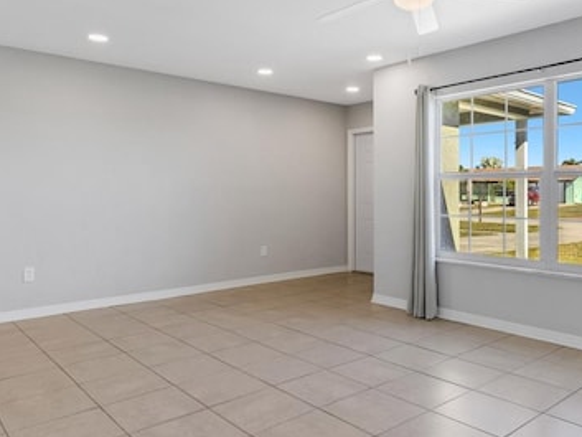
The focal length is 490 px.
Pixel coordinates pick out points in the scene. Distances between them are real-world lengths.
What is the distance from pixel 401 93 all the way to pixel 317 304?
7.97 feet

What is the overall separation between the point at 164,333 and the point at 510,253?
122 inches

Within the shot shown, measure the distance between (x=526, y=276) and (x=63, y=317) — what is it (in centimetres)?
432

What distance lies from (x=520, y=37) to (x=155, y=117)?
3921 mm

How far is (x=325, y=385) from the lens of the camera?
3.12m

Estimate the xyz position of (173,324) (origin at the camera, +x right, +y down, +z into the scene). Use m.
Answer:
(-1.05, 0.95, 4.68)

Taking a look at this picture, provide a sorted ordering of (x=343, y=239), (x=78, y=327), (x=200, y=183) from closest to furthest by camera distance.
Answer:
(x=78, y=327) < (x=200, y=183) < (x=343, y=239)

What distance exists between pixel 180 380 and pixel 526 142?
3322 millimetres

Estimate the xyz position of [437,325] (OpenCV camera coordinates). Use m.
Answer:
(1.35, 0.97, 4.38)

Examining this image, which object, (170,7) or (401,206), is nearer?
(170,7)

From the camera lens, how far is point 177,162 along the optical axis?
5829 mm

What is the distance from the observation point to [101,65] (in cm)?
528

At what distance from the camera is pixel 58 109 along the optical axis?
506 cm

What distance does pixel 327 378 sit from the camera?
3.23 metres

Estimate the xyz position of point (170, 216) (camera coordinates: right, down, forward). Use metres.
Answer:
(-1.37, -0.04, 5.81)

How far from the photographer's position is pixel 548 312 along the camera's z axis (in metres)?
3.79

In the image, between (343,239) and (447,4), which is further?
(343,239)

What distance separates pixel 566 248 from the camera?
3.73m

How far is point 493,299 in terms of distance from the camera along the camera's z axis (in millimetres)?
4172

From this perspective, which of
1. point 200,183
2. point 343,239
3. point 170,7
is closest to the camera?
point 170,7

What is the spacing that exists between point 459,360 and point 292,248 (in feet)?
12.0

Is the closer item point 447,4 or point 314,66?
point 447,4

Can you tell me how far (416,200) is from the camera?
182 inches
